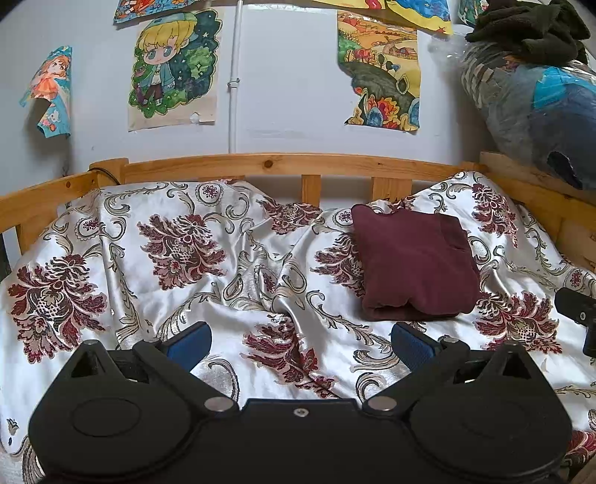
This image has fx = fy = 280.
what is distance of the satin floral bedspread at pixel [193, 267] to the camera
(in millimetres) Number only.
430
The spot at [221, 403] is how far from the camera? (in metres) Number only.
0.060
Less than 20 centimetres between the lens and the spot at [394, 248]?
No.
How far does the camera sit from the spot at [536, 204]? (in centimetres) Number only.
50.1
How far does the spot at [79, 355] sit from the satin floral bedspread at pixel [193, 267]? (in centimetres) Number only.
37.4
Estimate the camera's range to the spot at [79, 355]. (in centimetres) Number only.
6.9
